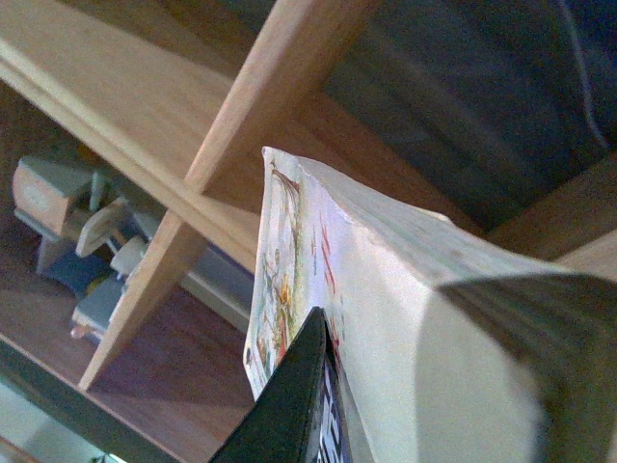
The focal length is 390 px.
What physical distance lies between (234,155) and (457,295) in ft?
0.924

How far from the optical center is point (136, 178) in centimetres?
31.7

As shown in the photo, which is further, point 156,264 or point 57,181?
point 57,181

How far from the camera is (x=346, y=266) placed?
0.086m

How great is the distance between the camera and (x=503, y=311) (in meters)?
0.064

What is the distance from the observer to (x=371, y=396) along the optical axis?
0.078m

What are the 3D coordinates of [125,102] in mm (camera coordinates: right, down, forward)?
(-155, -114, 324)

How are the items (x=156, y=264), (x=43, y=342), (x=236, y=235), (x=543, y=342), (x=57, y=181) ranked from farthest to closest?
(x=43, y=342)
(x=57, y=181)
(x=156, y=264)
(x=236, y=235)
(x=543, y=342)

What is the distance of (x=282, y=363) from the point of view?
0.075m

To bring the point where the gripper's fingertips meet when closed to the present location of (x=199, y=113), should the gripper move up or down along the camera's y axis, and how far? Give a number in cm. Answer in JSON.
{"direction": "up", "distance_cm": 13.9}

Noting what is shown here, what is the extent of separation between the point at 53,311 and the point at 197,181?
0.671 metres

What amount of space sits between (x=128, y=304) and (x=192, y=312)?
481 mm

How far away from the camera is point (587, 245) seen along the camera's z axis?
15.81 inches

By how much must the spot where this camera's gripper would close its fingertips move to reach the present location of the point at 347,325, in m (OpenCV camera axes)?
(0.001, -0.002, -0.014)

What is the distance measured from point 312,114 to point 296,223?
1.272 feet

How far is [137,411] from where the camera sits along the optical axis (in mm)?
766

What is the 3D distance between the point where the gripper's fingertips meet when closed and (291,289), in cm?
3.7

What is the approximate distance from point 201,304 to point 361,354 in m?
0.940

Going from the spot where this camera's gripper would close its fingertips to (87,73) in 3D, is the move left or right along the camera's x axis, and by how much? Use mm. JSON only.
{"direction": "left", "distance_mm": 193}

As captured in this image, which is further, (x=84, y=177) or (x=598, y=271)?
(x=84, y=177)

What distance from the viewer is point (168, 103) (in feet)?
1.146

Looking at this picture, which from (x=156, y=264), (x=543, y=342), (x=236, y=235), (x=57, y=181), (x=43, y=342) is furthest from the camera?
(x=43, y=342)

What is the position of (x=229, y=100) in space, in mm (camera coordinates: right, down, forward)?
(-51, -88, 250)

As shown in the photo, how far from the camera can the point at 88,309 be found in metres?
0.717

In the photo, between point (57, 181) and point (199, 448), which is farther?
point (199, 448)

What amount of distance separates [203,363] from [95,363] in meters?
0.274

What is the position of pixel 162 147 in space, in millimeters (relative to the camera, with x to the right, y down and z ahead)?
(-122, -74, 319)
